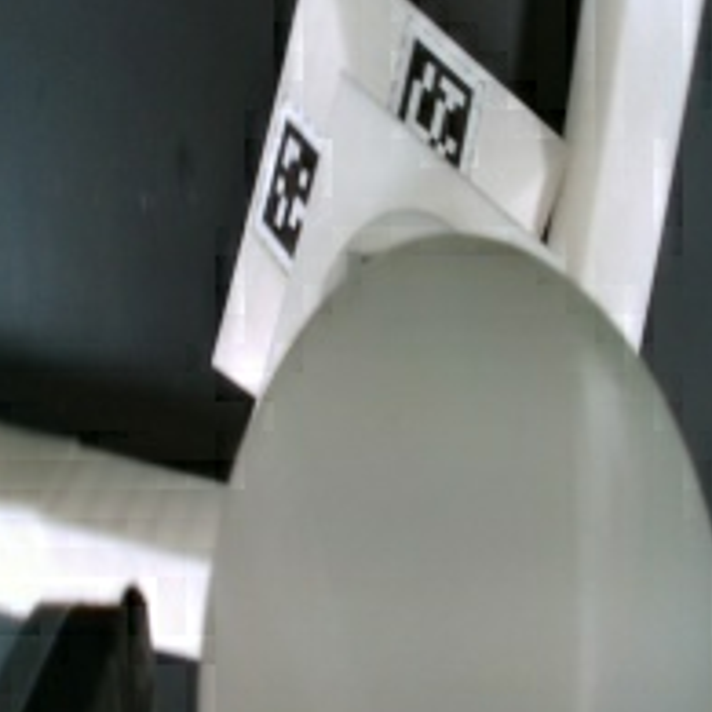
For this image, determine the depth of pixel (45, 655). 7.4cm
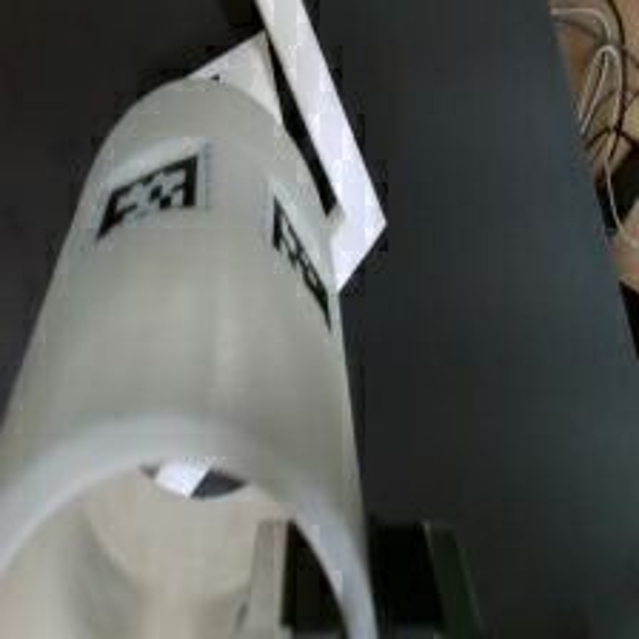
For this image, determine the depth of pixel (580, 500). 41.1cm
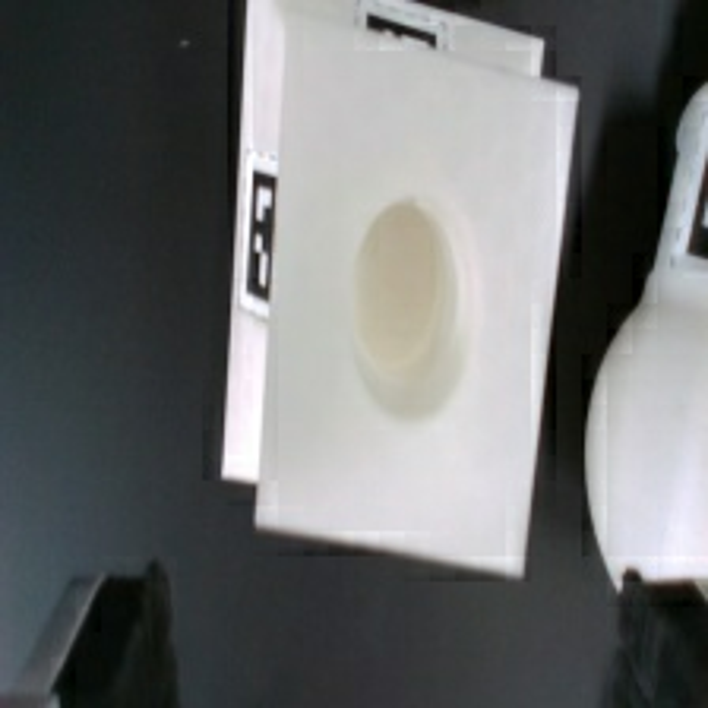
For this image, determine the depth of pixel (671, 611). 7.3cm
